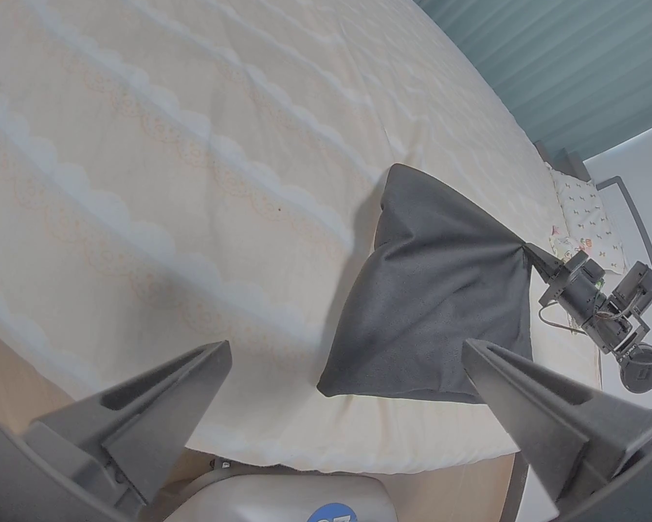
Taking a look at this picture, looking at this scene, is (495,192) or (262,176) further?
(495,192)

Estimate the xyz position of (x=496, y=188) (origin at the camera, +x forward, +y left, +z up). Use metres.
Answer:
(0.416, -0.333, 0.134)

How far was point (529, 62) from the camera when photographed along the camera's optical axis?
3.023ft

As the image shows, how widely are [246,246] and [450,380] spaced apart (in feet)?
0.570

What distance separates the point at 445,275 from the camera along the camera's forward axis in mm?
183

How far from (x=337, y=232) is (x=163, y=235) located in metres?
0.113

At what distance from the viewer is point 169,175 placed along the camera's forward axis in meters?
0.127

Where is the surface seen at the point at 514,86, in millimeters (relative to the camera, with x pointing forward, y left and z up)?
(1096, -1187, 1063)

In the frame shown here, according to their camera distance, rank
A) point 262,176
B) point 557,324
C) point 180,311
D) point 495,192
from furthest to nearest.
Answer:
point 557,324, point 495,192, point 262,176, point 180,311

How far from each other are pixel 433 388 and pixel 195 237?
184 millimetres

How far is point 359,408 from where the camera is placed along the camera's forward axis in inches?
6.37

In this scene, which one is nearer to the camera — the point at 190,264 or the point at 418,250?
the point at 190,264

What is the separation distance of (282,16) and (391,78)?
0.575 ft

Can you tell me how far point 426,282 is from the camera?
169 mm

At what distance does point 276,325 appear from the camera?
0.474 feet

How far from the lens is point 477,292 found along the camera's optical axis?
213 millimetres

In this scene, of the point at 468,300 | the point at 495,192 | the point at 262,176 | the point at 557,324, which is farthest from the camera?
the point at 557,324

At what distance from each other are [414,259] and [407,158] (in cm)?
14.6

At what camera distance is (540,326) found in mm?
398

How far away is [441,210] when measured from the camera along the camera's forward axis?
0.194 m

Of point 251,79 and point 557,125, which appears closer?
point 251,79

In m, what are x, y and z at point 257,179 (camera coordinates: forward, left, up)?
(0.158, 0.046, 0.053)

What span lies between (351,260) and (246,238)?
0.077 m
